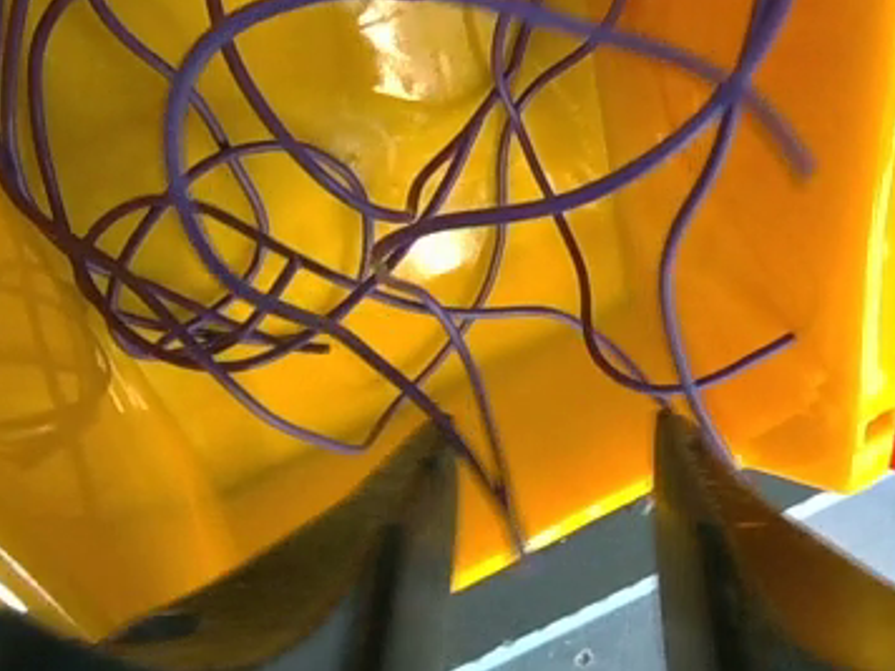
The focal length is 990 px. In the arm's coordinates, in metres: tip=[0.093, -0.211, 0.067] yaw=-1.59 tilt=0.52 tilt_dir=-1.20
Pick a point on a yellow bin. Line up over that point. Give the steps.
Yellow bin: at (61, 478)
Where the gripper would land: (412, 251)
Offset right in the image ≈ -0.062 m
Offset up in the image ≈ 0.022 m (measured in the arm's xy plane; from this camera angle, the point appears below the landing spot)
Image right, in the arm's axes = (cos(yaw), sin(yaw)) = (cos(-1.59), sin(-1.59)) = (-0.019, -1.000)
Image up, in the arm's axes = (-sin(yaw), cos(yaw)) = (1.000, -0.019)
Move = offset right * image right + offset up * image up = -0.062 * (-0.019, -1.000) + 0.022 * (1.000, -0.019) = (0.023, 0.062) m
Target = tip + move = (0.093, -0.211) + (0.023, 0.062) = (0.116, -0.149) m
Distance to move = sqrt(0.023^2 + 0.062^2) = 0.066 m
Already lined up (within 0.02 m)? 0.066 >= 0.02, so no
